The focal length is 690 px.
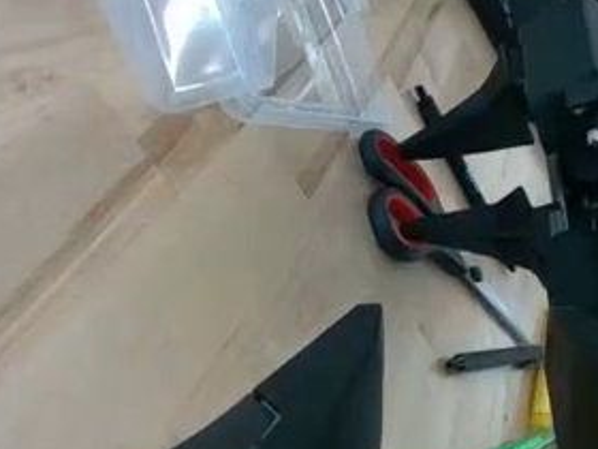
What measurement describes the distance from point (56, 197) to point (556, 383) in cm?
15.4

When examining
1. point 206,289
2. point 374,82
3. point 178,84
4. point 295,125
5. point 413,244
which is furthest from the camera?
point 374,82

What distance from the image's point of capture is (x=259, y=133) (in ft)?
0.955

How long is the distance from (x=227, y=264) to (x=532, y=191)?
40.0 cm

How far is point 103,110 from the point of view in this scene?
22.9cm

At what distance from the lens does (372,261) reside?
1.065ft

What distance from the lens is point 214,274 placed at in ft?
0.797

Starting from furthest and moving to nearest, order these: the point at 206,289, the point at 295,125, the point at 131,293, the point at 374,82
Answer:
1. the point at 374,82
2. the point at 295,125
3. the point at 206,289
4. the point at 131,293

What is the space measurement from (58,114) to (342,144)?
155mm

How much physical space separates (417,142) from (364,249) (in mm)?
73

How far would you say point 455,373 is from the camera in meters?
0.351

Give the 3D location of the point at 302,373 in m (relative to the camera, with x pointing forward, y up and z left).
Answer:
(0.081, -0.017, -0.001)

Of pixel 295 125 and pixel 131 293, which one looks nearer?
pixel 131 293

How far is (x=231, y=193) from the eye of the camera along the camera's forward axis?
0.264 metres

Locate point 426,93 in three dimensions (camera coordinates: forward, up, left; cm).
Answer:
(44.1, 8.5, -8.3)

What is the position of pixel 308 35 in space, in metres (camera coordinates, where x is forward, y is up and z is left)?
(0.349, 0.095, -0.006)

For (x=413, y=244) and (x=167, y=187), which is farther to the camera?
(x=413, y=244)

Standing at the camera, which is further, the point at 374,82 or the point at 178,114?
the point at 374,82

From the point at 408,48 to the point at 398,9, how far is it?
0.099ft

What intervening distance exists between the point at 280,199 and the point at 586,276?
0.126 metres

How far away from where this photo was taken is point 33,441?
176 mm

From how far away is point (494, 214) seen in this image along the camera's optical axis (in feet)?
1.025

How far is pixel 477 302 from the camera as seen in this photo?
0.400 metres
